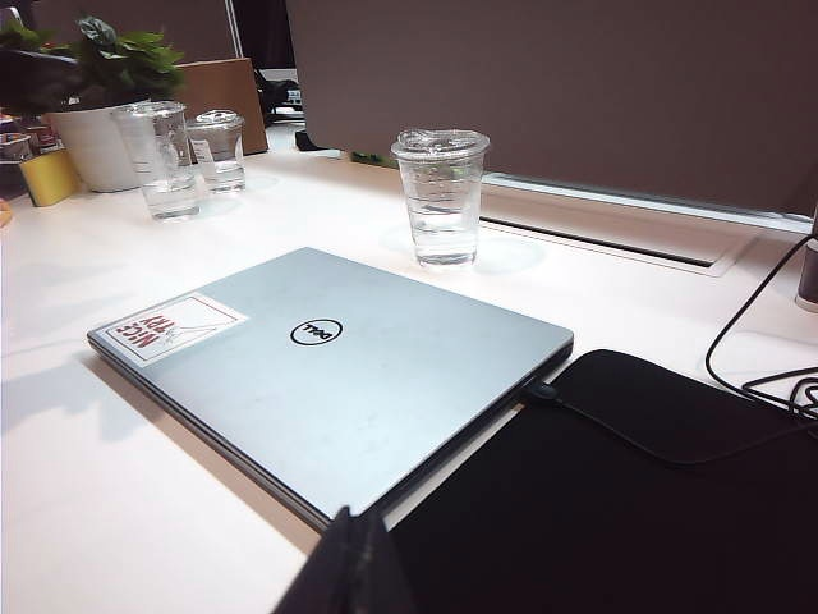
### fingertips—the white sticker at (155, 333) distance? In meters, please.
0.422 m

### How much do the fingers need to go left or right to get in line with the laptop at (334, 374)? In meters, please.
0.052 m left

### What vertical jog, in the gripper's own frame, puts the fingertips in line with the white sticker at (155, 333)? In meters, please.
0.181 m down

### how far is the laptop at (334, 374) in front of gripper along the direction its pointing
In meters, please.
0.248 m

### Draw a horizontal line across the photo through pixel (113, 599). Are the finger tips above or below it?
above

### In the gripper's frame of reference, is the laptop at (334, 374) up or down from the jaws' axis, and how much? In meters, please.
0.164 m down

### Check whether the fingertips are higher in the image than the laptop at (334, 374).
no

